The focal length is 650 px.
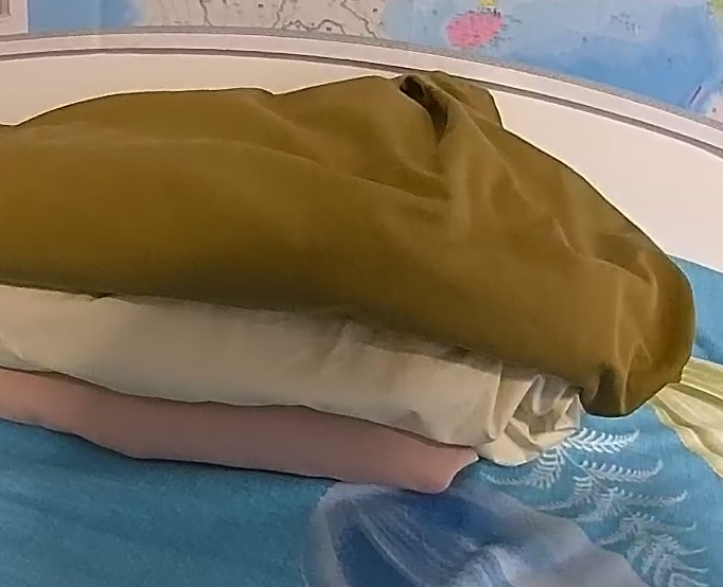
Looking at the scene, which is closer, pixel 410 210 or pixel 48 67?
pixel 410 210

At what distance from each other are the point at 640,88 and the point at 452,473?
0.348 metres

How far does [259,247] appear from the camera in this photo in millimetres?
222

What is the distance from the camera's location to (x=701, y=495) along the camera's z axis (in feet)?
0.923

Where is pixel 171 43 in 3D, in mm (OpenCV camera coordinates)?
(-140, -201, 469)

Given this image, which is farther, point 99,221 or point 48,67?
point 48,67

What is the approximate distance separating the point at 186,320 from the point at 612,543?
19.6 cm

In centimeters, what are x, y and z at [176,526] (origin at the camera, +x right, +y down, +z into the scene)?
(-6.8, 8.5, 22.3)

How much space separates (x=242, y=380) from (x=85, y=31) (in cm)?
37.9

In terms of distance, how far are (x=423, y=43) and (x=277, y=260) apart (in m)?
0.298

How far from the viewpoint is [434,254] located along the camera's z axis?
222mm

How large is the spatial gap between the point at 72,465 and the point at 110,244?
3.71 inches

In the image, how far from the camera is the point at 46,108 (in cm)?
51.0

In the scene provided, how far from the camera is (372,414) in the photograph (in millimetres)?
243

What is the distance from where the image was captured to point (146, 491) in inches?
9.31

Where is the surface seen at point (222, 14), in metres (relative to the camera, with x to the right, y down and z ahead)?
(-0.096, -0.215, 0.453)

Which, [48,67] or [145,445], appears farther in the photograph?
[48,67]

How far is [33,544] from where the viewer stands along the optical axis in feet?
0.665

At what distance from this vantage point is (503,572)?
0.735 ft

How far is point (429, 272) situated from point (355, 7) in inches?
11.91

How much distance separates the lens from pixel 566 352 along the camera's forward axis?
228 millimetres
